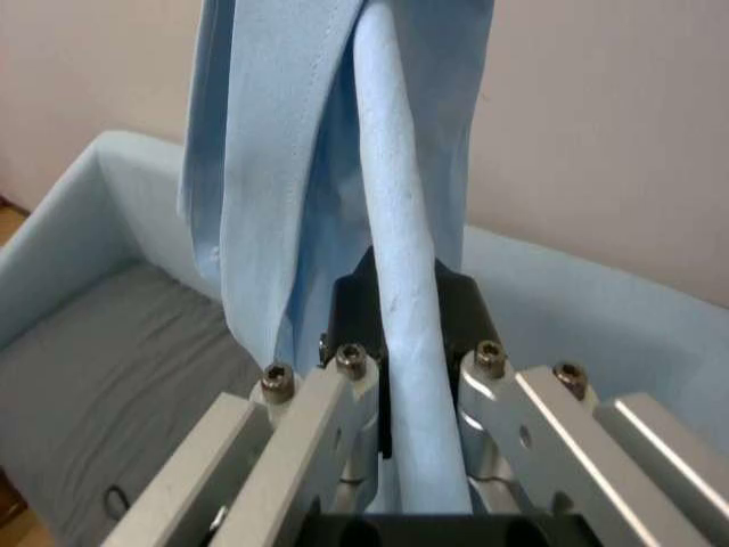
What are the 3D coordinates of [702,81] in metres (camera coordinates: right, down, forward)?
(0.466, -0.196, 0.503)

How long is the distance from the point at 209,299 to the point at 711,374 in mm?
1247

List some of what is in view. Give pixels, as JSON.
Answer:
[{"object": "shirt", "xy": [398, 252]}]

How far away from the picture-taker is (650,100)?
1.765 feet

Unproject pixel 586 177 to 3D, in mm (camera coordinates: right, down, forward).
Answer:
(385, -124, 631)

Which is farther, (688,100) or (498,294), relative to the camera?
(498,294)

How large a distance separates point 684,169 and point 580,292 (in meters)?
0.203

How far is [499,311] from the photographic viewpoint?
73.4 cm

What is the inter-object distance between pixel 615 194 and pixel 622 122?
9.3 centimetres

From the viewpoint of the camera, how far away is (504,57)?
61.0cm

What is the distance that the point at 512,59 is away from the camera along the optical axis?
0.605 metres

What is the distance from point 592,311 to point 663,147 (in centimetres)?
22.1

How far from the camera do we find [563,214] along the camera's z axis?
67.8 cm

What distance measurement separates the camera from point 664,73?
51.8 cm

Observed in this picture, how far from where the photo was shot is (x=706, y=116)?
1.693 feet

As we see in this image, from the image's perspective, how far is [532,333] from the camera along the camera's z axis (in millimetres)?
719
